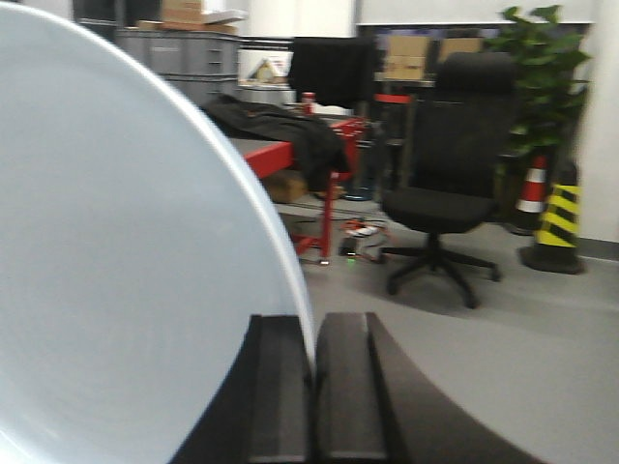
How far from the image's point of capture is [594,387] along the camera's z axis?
5.761 ft

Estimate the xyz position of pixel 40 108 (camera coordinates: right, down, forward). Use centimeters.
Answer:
(-7.8, -3.1, 14.5)

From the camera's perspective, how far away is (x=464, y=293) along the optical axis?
91.00 inches

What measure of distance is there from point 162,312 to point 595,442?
1.775 metres

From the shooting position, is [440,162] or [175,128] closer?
[175,128]

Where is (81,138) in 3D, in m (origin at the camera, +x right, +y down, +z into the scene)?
(-0.065, -0.021, 0.141)

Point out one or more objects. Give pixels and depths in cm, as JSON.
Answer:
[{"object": "pale plate", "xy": [127, 272], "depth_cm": 14.8}]

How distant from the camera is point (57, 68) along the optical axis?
0.448 feet

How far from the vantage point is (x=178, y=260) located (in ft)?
0.462

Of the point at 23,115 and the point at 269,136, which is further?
the point at 269,136

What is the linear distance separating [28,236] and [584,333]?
2387mm

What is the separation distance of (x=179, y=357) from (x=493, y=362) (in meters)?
1.973

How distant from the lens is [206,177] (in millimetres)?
126

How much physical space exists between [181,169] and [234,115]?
2.121 meters

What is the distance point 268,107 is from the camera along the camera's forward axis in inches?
94.66

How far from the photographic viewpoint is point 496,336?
2061mm

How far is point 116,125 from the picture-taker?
13.4 centimetres

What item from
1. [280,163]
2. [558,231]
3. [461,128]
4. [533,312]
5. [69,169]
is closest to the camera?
[69,169]
